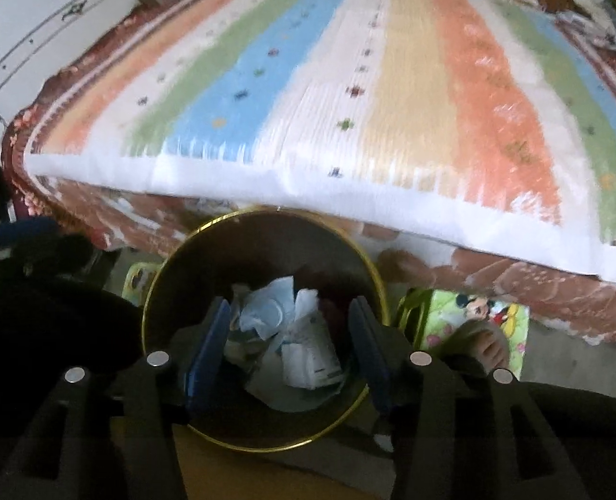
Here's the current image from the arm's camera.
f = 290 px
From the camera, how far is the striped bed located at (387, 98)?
around 276 mm
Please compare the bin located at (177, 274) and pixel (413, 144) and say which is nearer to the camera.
pixel (413, 144)
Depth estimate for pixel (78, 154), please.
around 355 mm
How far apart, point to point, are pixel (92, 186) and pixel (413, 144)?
around 470 mm
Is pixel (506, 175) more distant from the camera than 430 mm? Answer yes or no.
no
